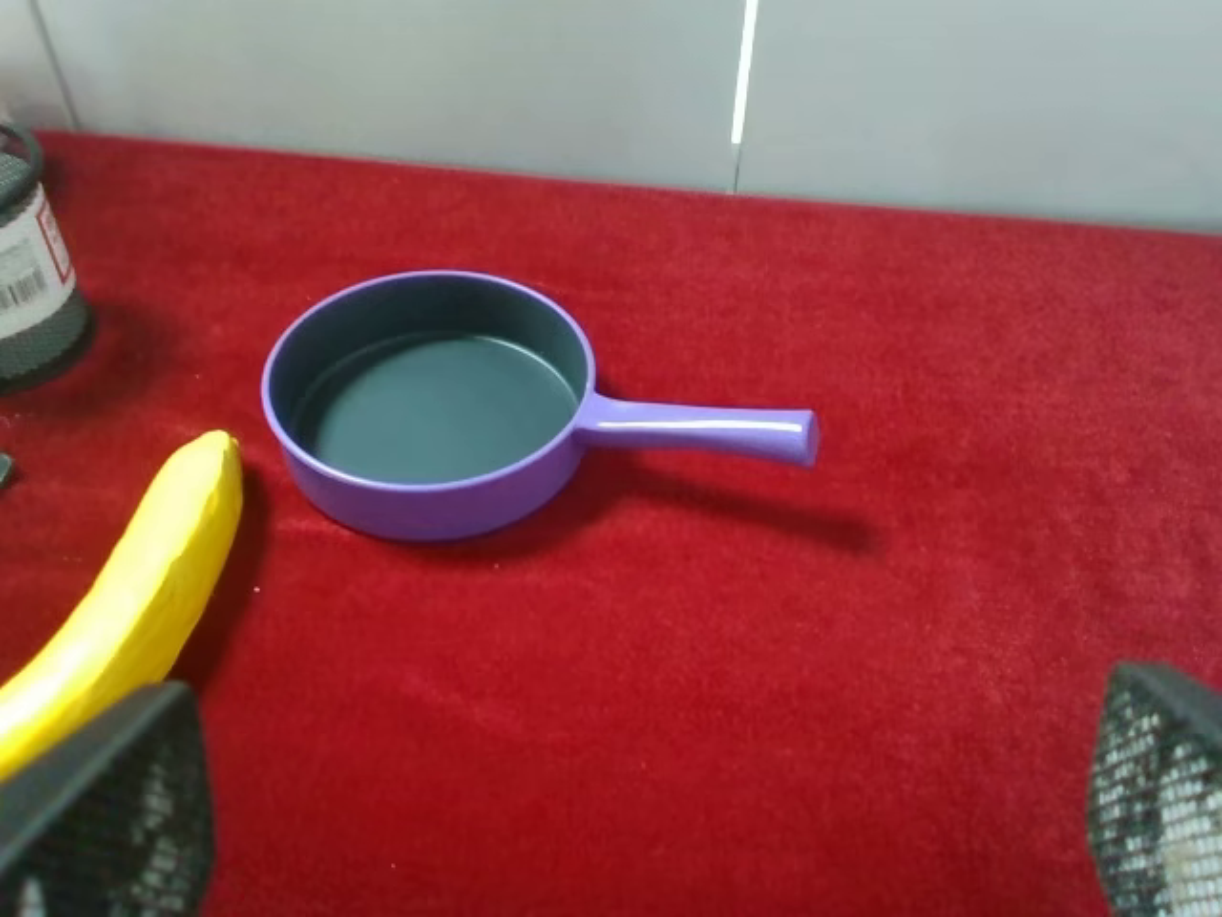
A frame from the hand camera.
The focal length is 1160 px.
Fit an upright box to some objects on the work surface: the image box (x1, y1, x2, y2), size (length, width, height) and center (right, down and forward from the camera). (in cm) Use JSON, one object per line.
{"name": "purple frying pan", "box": [262, 271, 817, 541], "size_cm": [22.7, 14.6, 5.5], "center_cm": [-3.8, -3.3, 52.5]}

